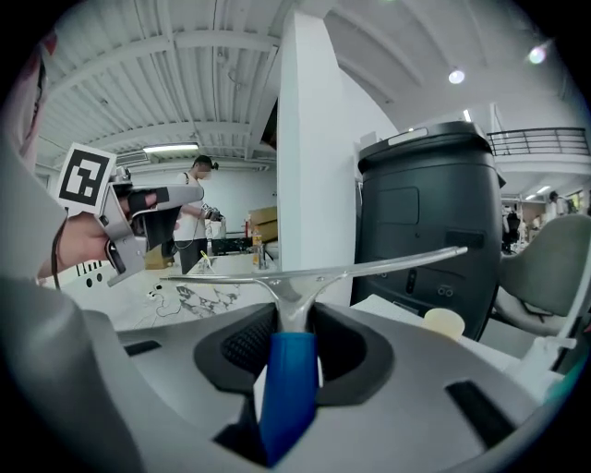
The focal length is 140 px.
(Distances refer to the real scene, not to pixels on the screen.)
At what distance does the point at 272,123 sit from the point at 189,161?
258.6 cm

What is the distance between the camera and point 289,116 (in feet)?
1.453

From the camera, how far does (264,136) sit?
2407mm

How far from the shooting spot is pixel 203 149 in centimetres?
275.5

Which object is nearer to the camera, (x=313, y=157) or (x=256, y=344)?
(x=256, y=344)

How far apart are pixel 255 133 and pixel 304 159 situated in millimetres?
2514

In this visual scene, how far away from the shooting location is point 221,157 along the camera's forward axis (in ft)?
10.585

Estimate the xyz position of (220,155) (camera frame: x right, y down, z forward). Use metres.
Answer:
(-2.016, -2.140, 3.214)

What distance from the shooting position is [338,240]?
481 mm

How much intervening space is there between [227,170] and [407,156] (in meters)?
4.156

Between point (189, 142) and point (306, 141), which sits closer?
point (306, 141)

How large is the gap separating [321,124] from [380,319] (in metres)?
0.559

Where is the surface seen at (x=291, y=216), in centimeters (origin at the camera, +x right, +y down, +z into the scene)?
(-1.2, -6.3, 48.3)

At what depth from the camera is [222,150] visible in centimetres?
294.8

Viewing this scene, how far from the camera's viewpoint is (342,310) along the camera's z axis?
8.4 cm

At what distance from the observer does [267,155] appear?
319.8cm

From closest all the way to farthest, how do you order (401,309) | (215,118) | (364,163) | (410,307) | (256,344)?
(256,344) → (401,309) → (410,307) → (364,163) → (215,118)
